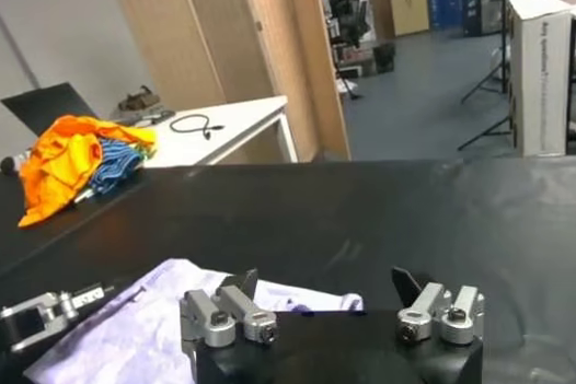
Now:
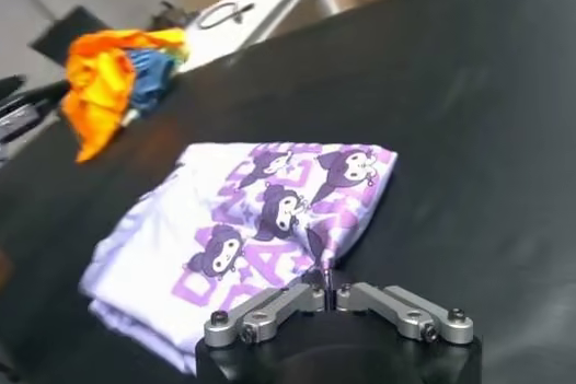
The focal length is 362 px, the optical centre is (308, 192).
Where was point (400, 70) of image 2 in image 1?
[310, 229]
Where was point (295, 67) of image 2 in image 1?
[241, 198]
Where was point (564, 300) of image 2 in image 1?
out of view
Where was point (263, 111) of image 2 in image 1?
[207, 228]
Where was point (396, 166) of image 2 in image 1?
hidden
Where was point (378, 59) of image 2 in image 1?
[299, 215]
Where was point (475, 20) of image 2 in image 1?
[364, 209]
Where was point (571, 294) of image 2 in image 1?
out of view
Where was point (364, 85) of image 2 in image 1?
[284, 233]
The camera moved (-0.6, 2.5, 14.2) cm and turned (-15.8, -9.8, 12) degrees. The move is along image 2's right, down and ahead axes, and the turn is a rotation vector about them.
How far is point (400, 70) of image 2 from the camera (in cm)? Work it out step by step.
In image 1: (310, 229)
Lens distortion: small
Corrected for the turn = (310, 229) rotated by (15.8, 9.8, -12) degrees = (370, 121)
Parallax in y = 121 - 70 = 51 px
Pixels from centre = 121 - 192 = -71 px
Depth = (focal length × move down - pixels from centre × move ahead) / parallax = (362 × 2.5 - (-71) × 14.2) / 51 = (905 - (-1008.2)) / 51 = 1913.2 / 51 = 37.5 cm
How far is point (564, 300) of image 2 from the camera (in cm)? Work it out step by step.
In image 1: out of view, so can't triangulate
Estimated depth ≈ 15.7 cm
